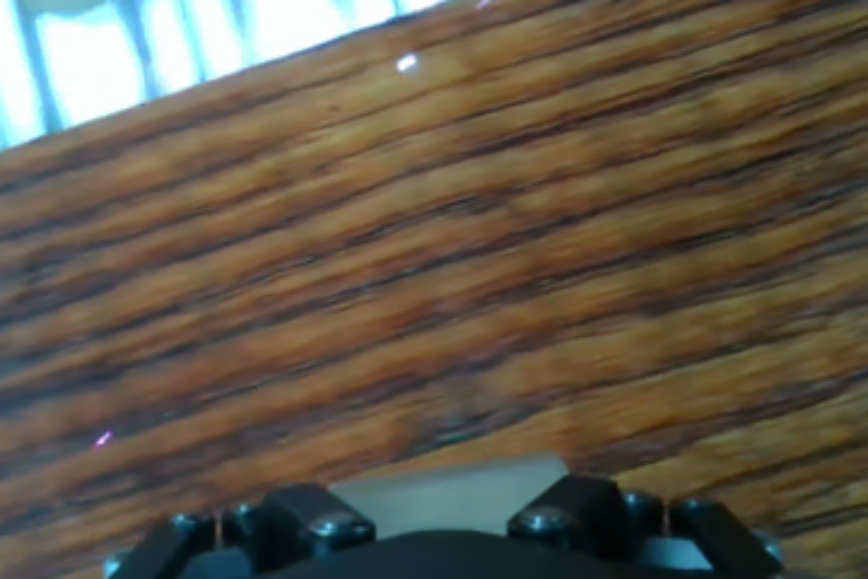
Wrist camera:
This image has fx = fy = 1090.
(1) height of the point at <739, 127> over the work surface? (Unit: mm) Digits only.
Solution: 0
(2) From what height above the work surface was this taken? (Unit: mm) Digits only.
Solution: 405
